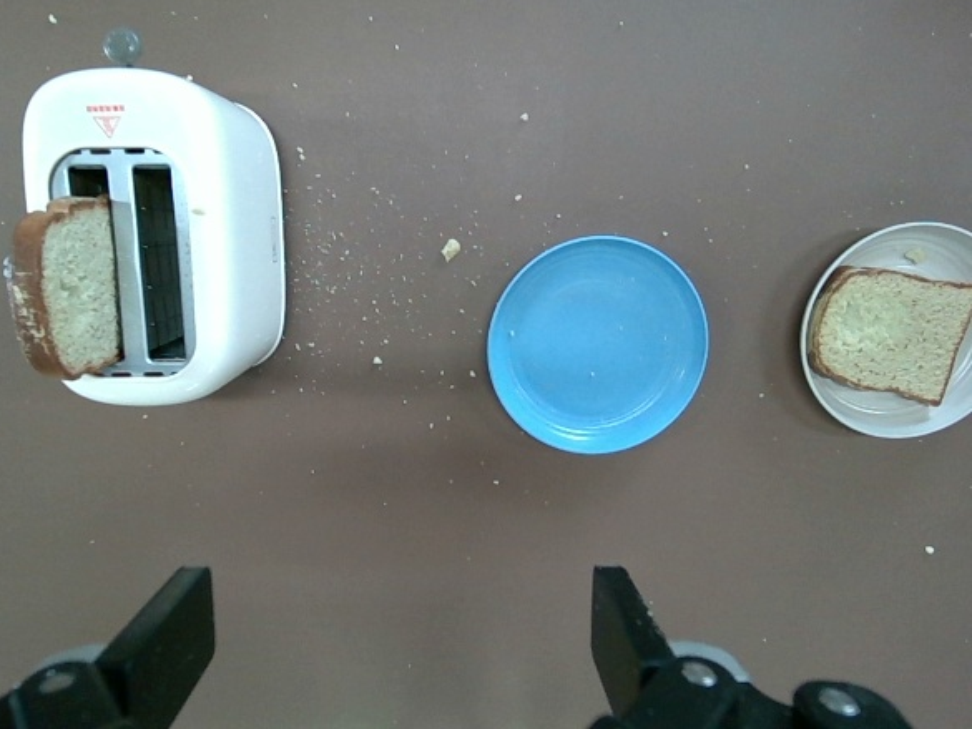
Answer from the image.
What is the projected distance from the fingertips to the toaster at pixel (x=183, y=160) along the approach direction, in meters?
Around 0.259 m.

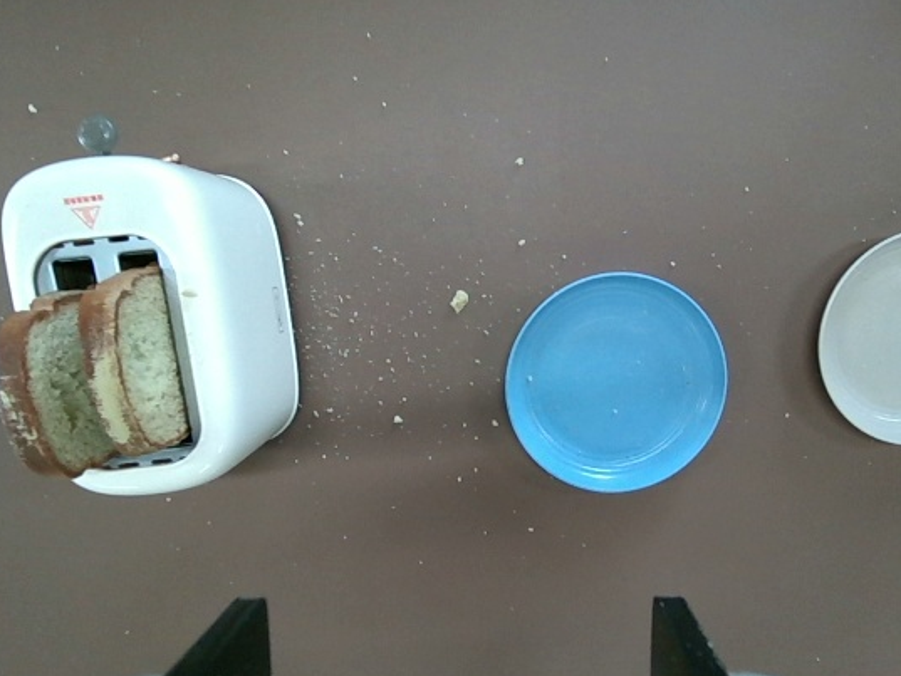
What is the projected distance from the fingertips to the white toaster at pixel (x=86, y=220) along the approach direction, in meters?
Around 0.250 m.

